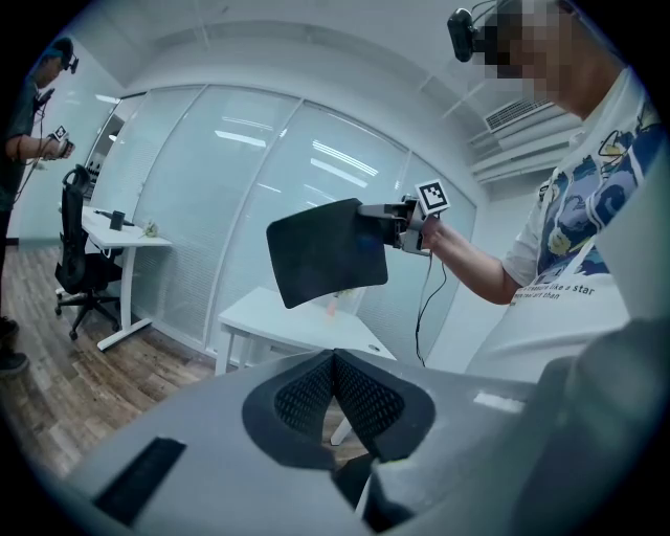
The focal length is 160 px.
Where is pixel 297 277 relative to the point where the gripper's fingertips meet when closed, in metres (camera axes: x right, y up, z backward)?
(-0.083, 0.033, -0.204)

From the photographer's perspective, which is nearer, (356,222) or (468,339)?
(356,222)

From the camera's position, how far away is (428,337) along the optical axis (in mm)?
1628

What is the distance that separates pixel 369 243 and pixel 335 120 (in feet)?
5.261

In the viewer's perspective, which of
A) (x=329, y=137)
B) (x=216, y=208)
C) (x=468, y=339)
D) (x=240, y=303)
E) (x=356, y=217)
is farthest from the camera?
(x=468, y=339)

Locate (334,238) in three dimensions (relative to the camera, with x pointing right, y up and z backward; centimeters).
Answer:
(-0.1, 6.0, -31.6)

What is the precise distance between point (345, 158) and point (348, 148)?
0.397 ft

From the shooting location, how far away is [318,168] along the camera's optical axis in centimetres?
120.5

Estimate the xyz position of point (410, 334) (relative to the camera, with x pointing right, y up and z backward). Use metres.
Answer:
(0.823, -0.726, -1.555)

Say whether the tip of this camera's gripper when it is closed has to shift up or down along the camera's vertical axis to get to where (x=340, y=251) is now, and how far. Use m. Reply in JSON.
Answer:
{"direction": "up", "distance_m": 0.086}

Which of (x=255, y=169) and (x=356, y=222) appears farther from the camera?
(x=255, y=169)

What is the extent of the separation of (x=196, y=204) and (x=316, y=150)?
1111 millimetres

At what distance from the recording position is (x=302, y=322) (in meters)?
0.806

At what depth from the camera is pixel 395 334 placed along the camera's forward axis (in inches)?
59.26

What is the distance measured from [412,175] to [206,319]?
238.3 centimetres

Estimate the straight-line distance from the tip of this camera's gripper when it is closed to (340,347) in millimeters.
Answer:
659

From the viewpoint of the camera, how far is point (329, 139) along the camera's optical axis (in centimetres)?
119.9

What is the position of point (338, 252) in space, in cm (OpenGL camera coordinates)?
(0.7, 3.1, -32.0)

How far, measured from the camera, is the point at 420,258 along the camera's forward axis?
1.501m

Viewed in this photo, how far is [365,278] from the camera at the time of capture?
341 mm

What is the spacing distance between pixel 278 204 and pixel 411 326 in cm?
173.3

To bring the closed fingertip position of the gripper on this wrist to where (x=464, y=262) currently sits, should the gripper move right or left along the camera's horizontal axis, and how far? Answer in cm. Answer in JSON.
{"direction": "right", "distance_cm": 29.1}

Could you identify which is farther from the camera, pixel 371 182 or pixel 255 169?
pixel 371 182

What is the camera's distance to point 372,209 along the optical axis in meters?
0.311

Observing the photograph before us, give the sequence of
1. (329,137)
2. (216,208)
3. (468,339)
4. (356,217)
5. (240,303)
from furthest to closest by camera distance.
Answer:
(468,339) > (329,137) > (216,208) > (240,303) > (356,217)

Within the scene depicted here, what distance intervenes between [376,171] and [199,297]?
1.916 metres

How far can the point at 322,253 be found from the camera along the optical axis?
0.315 m
